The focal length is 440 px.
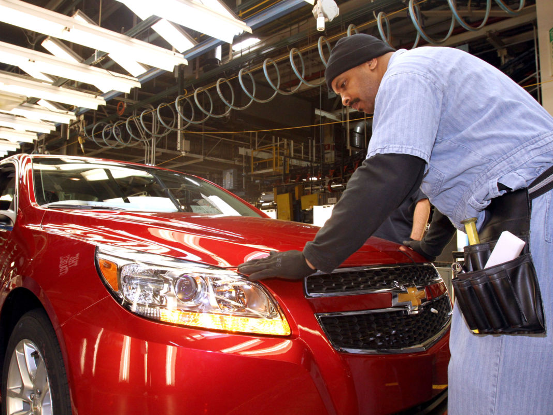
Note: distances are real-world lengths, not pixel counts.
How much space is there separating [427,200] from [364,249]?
1615 mm

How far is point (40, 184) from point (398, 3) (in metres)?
3.81

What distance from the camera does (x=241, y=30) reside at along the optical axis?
4456mm

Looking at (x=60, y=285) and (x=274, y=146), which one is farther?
(x=274, y=146)

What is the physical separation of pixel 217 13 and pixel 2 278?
3191 millimetres

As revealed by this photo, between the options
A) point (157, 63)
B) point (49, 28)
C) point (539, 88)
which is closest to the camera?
point (49, 28)

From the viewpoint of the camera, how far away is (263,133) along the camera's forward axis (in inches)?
510

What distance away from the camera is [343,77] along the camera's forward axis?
1473 millimetres

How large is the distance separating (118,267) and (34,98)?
7.45 metres

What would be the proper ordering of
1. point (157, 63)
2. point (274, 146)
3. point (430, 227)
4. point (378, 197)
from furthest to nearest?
point (274, 146) → point (157, 63) → point (430, 227) → point (378, 197)

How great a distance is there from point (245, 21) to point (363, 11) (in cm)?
124

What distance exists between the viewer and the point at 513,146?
1.10m

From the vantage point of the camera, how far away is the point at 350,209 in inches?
44.0

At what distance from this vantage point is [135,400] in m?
1.11

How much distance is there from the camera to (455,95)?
46.3 inches

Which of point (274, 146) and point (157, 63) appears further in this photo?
point (274, 146)

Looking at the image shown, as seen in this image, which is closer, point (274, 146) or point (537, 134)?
point (537, 134)

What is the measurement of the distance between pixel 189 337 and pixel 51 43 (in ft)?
17.6

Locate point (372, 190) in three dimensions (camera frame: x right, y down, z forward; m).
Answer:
(0.24, -0.04, 1.11)

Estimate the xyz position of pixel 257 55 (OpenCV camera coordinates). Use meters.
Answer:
(-0.25, -2.05, 5.96)

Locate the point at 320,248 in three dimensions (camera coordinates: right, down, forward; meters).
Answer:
(0.11, 0.11, 1.15)

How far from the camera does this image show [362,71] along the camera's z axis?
4.69 feet

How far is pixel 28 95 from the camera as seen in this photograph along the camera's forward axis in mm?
6276
